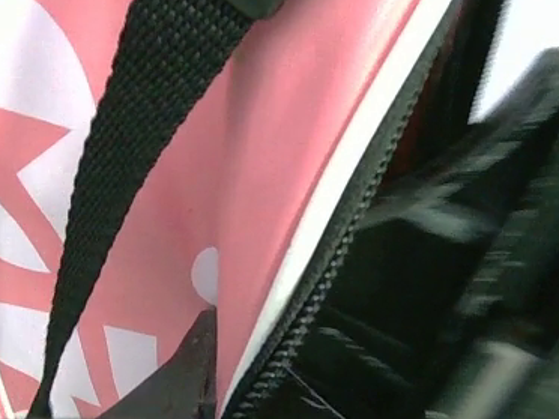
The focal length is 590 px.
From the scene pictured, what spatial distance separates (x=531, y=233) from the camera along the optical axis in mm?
114

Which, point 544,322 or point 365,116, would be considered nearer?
point 365,116

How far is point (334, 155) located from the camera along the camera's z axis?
0.248 feet

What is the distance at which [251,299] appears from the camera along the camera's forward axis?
0.08 meters

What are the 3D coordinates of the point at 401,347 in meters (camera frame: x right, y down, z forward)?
(0.029, 0.033, 0.138)

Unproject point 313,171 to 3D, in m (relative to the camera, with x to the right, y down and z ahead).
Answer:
(0.004, -0.005, 0.077)

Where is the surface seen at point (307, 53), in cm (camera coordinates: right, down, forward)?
(0.4, -2.1, 8.0)

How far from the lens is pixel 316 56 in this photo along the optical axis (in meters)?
0.08

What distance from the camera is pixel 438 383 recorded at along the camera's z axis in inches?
4.93

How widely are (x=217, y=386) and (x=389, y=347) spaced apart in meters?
0.06

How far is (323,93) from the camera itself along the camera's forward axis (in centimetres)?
7.7

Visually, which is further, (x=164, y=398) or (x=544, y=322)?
(x=544, y=322)

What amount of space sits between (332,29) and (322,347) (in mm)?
91

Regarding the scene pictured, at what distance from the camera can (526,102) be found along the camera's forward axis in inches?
4.51

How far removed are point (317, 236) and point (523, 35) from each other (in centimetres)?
79.2

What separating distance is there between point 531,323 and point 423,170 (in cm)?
3.8

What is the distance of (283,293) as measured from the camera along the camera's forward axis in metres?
0.08

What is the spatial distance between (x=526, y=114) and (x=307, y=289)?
61 mm

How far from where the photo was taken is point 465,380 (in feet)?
0.39
